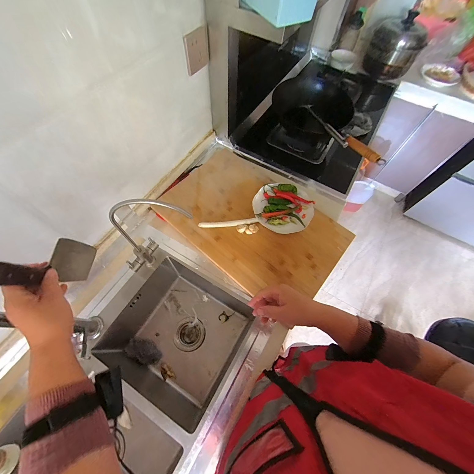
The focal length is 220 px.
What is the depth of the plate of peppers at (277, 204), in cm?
74.7
